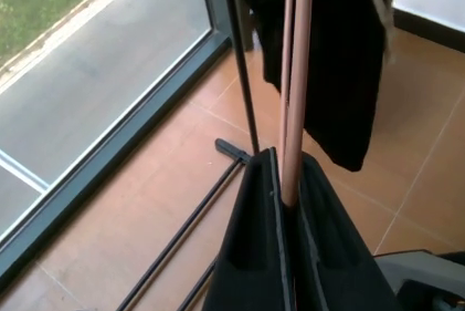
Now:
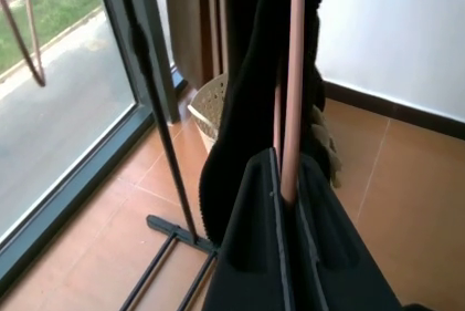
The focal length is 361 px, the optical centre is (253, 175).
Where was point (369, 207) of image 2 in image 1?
[438, 152]
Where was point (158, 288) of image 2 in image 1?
[221, 206]
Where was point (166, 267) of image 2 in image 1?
[229, 189]
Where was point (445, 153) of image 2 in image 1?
out of view
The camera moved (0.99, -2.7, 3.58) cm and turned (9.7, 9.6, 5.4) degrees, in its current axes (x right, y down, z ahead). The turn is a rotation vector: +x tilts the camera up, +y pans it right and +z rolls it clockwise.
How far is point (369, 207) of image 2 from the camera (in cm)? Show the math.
Match in image 1: (438, 152)
Lens distortion: small
Without the rotation = (438, 152) rotated by (-9.7, -9.6, -5.4) degrees = (367, 199)
Shift in y = 199 − 207 = -8 px, too small to triangulate
Depth ≈ 140.5 cm
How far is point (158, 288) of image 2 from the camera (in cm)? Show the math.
Match in image 1: (221, 206)
Lens distortion: small
Without the rotation = (221, 206) rotated by (-9.7, -9.6, -5.4) degrees = (163, 277)
Shift in y = 277 − 288 = -11 px
Pixels from centre = 277 − 175 = 102 px
Depth = (focal length × move down − pixels from centre × move ahead) / shift = (361 × (-2.7) − 102 × 3.58) / (-11) = (-974.7 − 365.16) / (-11) = -1339.86 / (-11) = 121.8 cm
